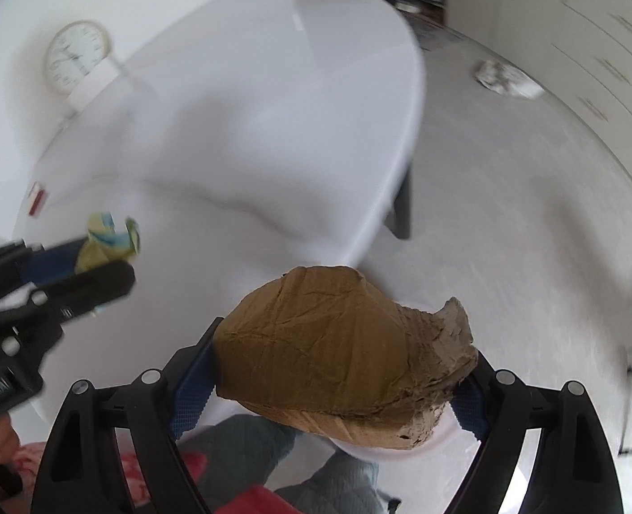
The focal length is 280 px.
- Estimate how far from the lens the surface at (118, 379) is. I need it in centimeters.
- about 21.5cm
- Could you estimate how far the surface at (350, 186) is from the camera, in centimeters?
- about 21.5cm
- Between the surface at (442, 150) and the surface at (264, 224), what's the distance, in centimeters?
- about 106.7cm
